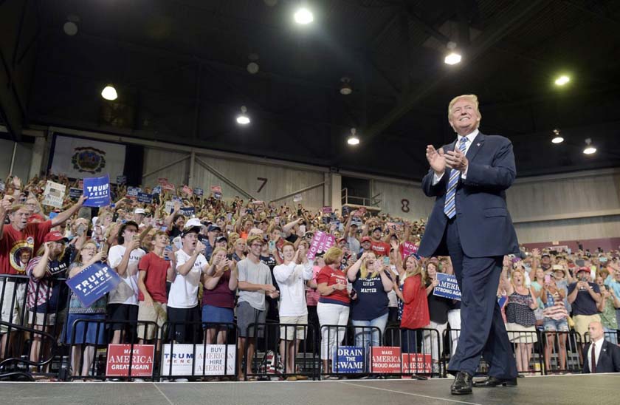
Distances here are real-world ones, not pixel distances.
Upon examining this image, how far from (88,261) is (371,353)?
3.67 metres

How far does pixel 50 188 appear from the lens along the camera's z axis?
708cm

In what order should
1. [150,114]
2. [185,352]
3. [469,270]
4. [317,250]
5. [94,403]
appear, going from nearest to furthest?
[94,403]
[469,270]
[185,352]
[317,250]
[150,114]

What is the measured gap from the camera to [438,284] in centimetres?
661

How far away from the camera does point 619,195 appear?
21.7m

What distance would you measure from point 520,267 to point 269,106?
48.4ft

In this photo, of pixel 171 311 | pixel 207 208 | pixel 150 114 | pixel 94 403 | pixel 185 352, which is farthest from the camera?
pixel 150 114

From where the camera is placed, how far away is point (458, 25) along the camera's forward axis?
13.7 m

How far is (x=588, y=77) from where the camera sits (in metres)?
19.6

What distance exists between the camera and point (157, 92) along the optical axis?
63.1ft

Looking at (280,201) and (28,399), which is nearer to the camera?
(28,399)

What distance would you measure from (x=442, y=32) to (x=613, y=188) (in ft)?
40.5

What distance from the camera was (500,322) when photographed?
2.79 meters

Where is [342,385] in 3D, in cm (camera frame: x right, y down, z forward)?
(19, 110, 273)

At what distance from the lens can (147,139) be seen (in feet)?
62.8

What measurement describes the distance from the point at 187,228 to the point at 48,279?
193 cm

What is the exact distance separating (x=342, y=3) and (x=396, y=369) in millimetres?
13230

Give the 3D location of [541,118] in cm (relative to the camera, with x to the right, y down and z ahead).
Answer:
(1124, -407, 2214)

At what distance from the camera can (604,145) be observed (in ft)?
70.3

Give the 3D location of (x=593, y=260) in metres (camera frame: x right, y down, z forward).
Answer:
(8.33, 1.70, 13.39)

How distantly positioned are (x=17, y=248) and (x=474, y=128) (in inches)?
204

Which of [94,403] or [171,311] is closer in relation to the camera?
[94,403]

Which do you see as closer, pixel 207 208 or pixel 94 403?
pixel 94 403
